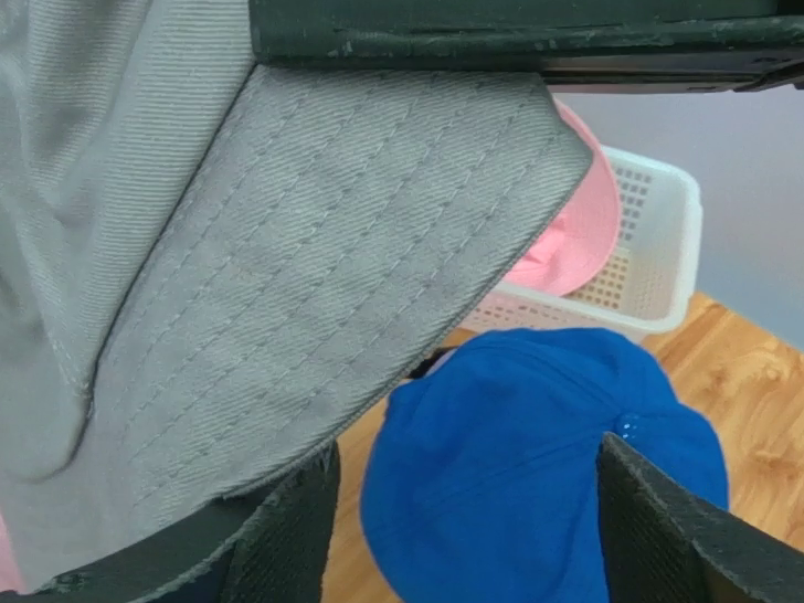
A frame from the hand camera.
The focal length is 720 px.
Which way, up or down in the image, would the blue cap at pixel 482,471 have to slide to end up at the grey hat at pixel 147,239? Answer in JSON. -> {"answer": "up"}
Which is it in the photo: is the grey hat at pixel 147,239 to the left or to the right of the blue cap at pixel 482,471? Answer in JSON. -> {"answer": "left"}
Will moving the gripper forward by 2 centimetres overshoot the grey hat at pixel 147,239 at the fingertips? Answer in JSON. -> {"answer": true}
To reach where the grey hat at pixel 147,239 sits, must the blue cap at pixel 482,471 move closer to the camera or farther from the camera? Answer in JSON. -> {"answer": "closer"}
